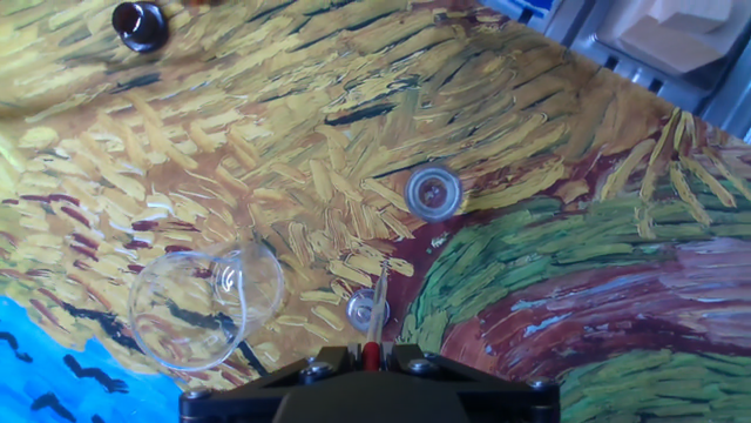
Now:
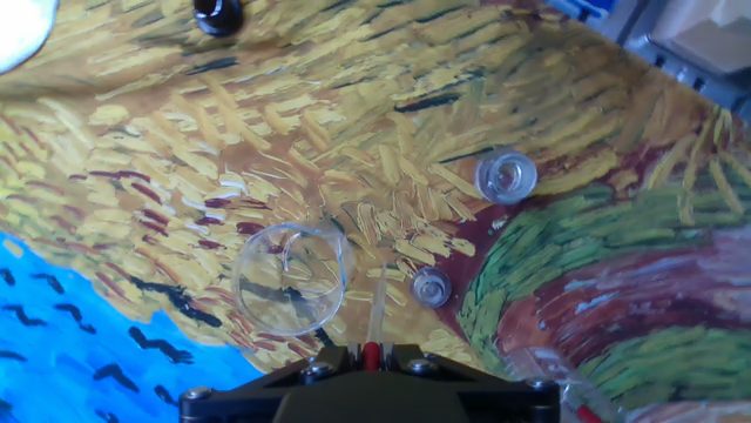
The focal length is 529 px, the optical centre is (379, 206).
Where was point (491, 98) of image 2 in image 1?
[426, 107]
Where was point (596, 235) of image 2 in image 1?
[544, 252]
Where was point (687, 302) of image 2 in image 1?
[649, 323]
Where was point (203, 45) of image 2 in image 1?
[128, 62]
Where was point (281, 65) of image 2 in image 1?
[205, 79]
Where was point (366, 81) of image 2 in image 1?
[295, 94]
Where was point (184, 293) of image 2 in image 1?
[116, 319]
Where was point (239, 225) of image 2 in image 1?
[168, 248]
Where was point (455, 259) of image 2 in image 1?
[394, 279]
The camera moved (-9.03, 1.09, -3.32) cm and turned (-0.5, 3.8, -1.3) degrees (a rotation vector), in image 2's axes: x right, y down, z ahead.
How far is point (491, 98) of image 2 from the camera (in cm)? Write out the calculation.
Match in image 1: (426, 107)
Lens distortion: small
With the camera's turn undone = (426, 107) rotated by (0.5, -3.8, 1.3) degrees = (393, 103)
Disparity in x = 393 - 491 = -98 px
Pixels from centre = 393 - 379 = 14 px
Depth = (focal length * move right - pixels from centre * move ahead) / disparity = (529 * (-9.03) - 14 * (-3.32)) / (-98) = (-4776.87 - (-46.48)) / (-98) = -4730.39 / (-98) = 48.3 cm
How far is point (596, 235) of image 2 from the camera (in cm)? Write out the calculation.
Match in image 1: (544, 252)
Lens distortion: small
With the camera's turn undone = (544, 252) rotated by (0.5, -3.8, 1.3) degrees = (505, 250)
Disparity in x = 505 - 596 = -91 px
Pixels from centre = 505 - 379 = 126 px
Depth = (focal length * move right - pixels from centre * move ahead) / disparity = (529 * (-9.03) - 126 * (-3.32)) / (-91) = (-4776.87 - (-418.32)) / (-91) = -4358.55 / (-91) = 47.9 cm
